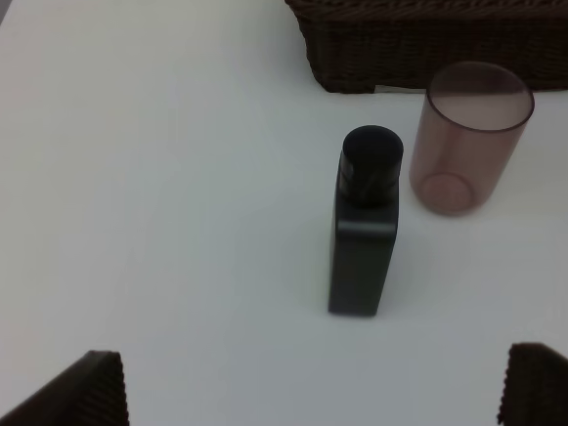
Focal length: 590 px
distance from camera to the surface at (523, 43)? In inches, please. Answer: Approx. 17.8 inches.
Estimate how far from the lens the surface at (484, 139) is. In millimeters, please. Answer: Approx. 359 millimeters.
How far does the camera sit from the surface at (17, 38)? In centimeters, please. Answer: Approx. 55.4 centimeters.
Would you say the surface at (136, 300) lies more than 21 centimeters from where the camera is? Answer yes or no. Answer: Yes.
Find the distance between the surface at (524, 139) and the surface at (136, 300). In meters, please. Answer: Approx. 0.325 meters.
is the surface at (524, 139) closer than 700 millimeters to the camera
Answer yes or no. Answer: Yes.
